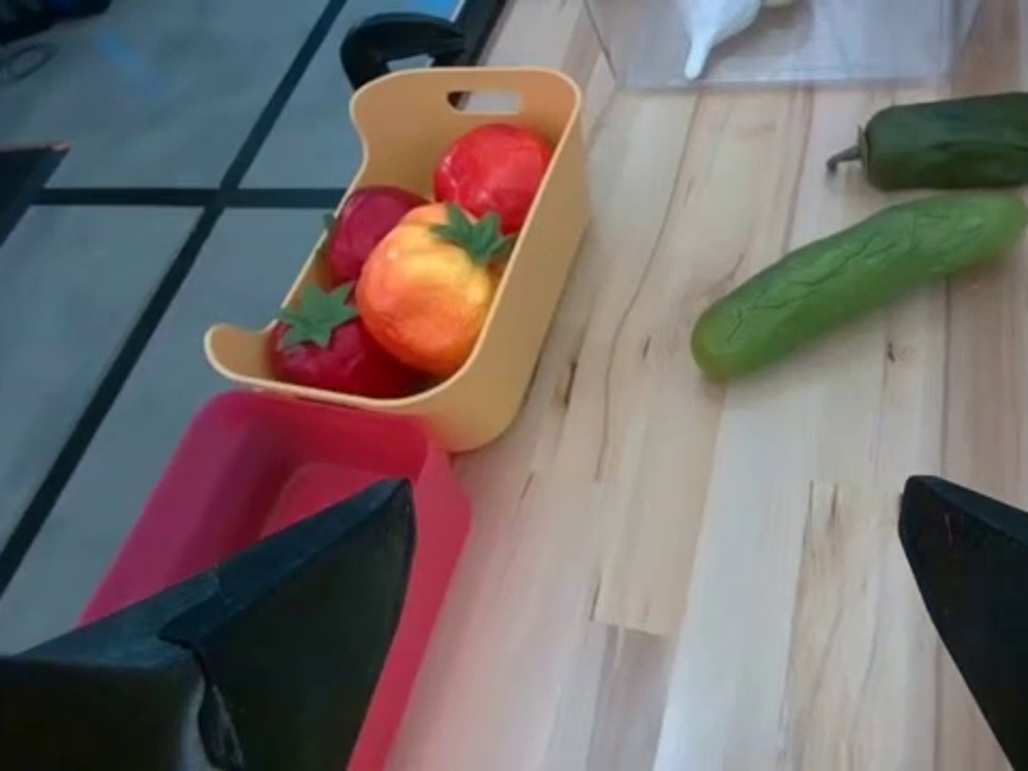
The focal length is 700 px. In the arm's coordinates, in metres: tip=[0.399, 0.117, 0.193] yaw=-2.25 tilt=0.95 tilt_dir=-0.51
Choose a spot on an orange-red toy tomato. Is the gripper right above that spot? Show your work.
Orange-red toy tomato: pixel (491, 170)
Spot straight below the gripper: (735, 710)
Gap right in the picture: about -0.093 m
Gap up in the picture: about 0.250 m
Picture right, in the arm's axes = (cos(yaw), sin(yaw)) = (cos(-2.25), sin(-2.25)) = (-0.628, -0.778)
Picture up, in the arm's axes = (-sin(yaw), cos(yaw)) = (0.778, -0.628)
Move = gap right * picture right + gap up * picture up = -0.093 * (-0.628, -0.778) + 0.250 * (0.778, -0.628) = (0.253, -0.085) m
Target = tip + move = (0.399, 0.117) + (0.253, -0.085) = (0.652, 0.032) m
Length of the move = sqrt(0.253^2 + (-0.085)^2) = 0.267 m
Lined up (within 0.02 m)? 0.267 >= 0.02, so no
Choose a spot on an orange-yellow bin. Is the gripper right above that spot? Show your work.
Orange-yellow bin: pixel (405, 118)
Spot straight below the gripper: (735, 710)
Gap right in the picture: about -0.152 m
Gap up in the picture: about 0.313 m
Picture right, in the arm's axes = (cos(yaw), sin(yaw)) = (cos(-2.25), sin(-2.25)) = (-0.628, -0.778)
Picture up, in the arm's axes = (-sin(yaw), cos(yaw)) = (0.778, -0.628)
Move = gap right * picture right + gap up * picture up = -0.152 * (-0.628, -0.778) + 0.313 * (0.778, -0.628) = (0.339, -0.078) m
Target = tip + move = (0.399, 0.117) + (0.339, -0.078) = (0.738, 0.039) m
Length of the move = sqrt(0.339^2 + (-0.078)^2) = 0.348 m
Lined up (within 0.02 m)? 0.348 >= 0.02, so no
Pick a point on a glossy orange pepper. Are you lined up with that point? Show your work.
Glossy orange pepper: pixel (429, 279)
Spot straight below the gripper: (735, 710)
Gap right in the picture: about -0.105 m
Gap up in the picture: about 0.158 m
Picture right, in the arm's axes = (cos(yaw), sin(yaw)) = (cos(-2.25), sin(-2.25)) = (-0.628, -0.778)
Picture up, in the arm's axes = (-sin(yaw), cos(yaw)) = (0.778, -0.628)
Move = gap right * picture right + gap up * picture up = -0.105 * (-0.628, -0.778) + 0.158 * (0.778, -0.628) = (0.189, -0.018) m
Target = tip + move = (0.399, 0.117) + (0.189, -0.018) = (0.588, 0.099) m
Length of the move = sqrt(0.189^2 + (-0.018)^2) = 0.190 m
Lined up (within 0.02 m)? 0.190 >= 0.02, so no
